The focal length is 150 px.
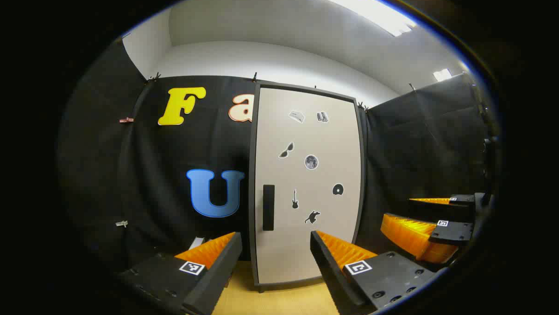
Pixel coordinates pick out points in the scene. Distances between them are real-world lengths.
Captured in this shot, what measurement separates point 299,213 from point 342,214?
0.165 m

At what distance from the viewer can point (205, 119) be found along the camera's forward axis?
0.805 m

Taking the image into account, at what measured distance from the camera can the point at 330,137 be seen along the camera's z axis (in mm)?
482

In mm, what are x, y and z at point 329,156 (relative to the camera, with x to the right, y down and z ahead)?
(164, -4, 471)

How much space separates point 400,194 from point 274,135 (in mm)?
1182

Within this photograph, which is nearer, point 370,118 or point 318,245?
point 318,245

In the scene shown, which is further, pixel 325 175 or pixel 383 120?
pixel 383 120

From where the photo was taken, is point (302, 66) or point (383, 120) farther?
point (302, 66)

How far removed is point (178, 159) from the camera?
697mm

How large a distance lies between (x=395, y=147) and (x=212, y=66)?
5.654 ft

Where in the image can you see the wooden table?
(276, 304)

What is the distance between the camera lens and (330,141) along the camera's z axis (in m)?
0.480

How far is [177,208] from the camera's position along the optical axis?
2.119 feet

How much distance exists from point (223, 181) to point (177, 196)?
298 mm

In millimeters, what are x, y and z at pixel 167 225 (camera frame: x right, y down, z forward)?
(-647, 443, 592)

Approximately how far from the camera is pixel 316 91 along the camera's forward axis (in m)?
0.503

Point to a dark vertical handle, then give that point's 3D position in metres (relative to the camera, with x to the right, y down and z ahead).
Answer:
[269,207], at (-0.027, 0.154, 0.380)

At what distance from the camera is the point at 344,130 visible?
19.50 inches

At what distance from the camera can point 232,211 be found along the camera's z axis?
2.547 feet
